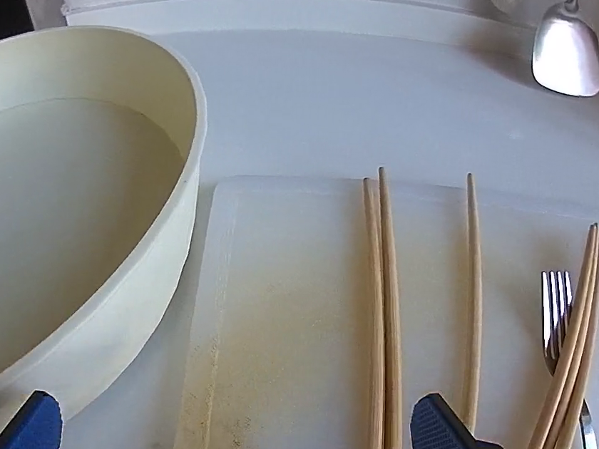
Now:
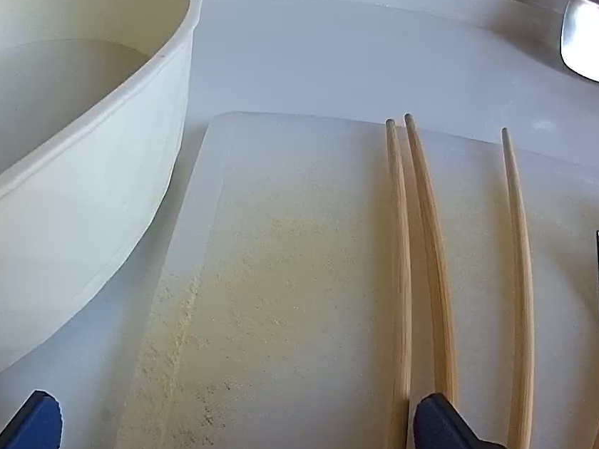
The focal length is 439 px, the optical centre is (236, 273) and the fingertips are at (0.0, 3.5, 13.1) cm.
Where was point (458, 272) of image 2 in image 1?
[420, 319]
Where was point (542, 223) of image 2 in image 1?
[497, 264]
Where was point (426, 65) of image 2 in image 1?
[402, 103]
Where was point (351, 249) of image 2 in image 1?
[336, 306]
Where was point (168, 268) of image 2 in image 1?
[196, 326]
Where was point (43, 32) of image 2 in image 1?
[51, 91]
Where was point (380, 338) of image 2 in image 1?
[363, 380]
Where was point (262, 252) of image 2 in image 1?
[266, 311]
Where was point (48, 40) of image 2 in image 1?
[55, 98]
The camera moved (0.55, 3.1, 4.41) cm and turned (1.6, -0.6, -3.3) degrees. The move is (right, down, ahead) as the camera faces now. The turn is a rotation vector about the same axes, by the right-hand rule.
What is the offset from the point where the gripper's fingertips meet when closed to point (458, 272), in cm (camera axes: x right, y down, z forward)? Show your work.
In image 1: (420, 319)
Lens distortion: noticeable, but triangulation still works here
Corrected for the turn = (420, 319) rotated by (-1.6, 0.6, 3.3) degrees = (423, 342)
Disparity in y = 342 - 272 = 70 px
Pixels from centre = 342 - 273 = 69 px
Depth = (focal length · move down - pixels from centre · move ahead) / disparity = (439 · 3.1 - 69 · 4.41) / 70 = (1360.9 - 304.29) / 70 = 1056.61 / 70 = 15.1 cm
Right of the camera ≈ 8.4 cm
Down from the camera ≈ 0.0 cm
Offset = (right, down, depth) - fingertips = (8.4, 0.0, 15.1) - (0.0, 3.5, 13.1) = (8.4, -3.5, 2.0) cm
Between the fingers? no
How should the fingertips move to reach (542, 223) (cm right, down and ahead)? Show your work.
In image 1: (497, 264)
Lens distortion: too large to triangulate
Depth ≈ 16.0 cm
Right of the camera ≈ 13.6 cm
Down from the camera ≈ -2.2 cm
Offset = (right, down, depth) - fingertips = (13.6, -2.2, 16.0) - (0.0, 3.5, 13.1) = (13.6, -5.7, 2.9) cm
Between the fingers? no
